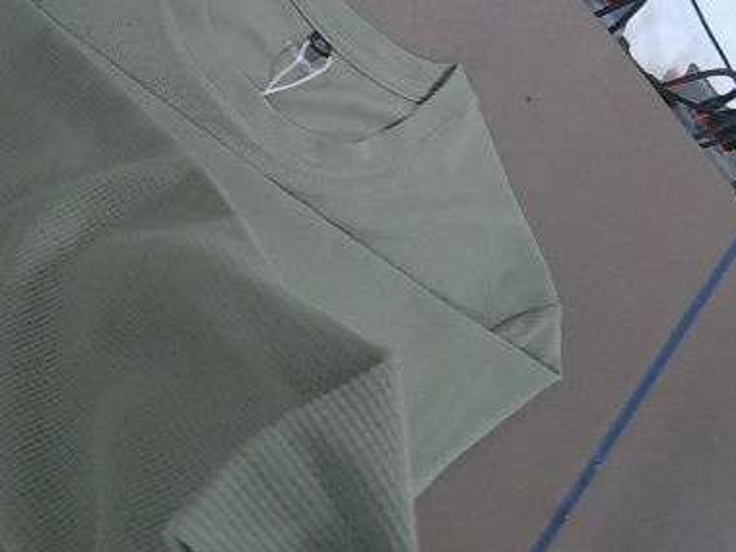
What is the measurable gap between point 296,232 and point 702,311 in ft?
1.096

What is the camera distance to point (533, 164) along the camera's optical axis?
23.32 inches

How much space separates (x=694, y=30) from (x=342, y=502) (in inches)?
28.14

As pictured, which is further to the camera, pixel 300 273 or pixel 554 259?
pixel 554 259

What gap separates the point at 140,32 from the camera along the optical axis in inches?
18.14

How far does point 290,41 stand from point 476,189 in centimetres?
15.4

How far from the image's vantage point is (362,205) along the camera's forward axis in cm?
53.4

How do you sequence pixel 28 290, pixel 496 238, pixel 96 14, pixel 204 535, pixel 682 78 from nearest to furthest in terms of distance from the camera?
1. pixel 204 535
2. pixel 28 290
3. pixel 96 14
4. pixel 496 238
5. pixel 682 78

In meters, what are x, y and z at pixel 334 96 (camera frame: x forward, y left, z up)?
(0.518, 0.019, 0.104)

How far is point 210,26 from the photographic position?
478mm

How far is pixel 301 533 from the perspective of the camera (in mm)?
167

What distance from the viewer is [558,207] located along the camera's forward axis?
1.986 ft

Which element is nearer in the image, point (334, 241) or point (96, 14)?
point (96, 14)

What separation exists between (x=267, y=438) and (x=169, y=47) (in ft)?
1.136

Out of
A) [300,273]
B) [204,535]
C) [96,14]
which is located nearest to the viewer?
[204,535]

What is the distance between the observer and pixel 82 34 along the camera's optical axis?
447 mm

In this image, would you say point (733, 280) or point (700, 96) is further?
point (700, 96)

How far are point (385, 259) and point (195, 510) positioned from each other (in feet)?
1.277

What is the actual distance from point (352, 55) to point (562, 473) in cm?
31.7

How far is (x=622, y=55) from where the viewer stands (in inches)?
24.35

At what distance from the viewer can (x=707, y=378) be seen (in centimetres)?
68.7

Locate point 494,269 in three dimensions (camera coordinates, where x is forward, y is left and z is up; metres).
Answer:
(0.585, -0.081, 0.005)

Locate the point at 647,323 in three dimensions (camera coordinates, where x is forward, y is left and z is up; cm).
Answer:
(65.4, -19.8, -3.3)
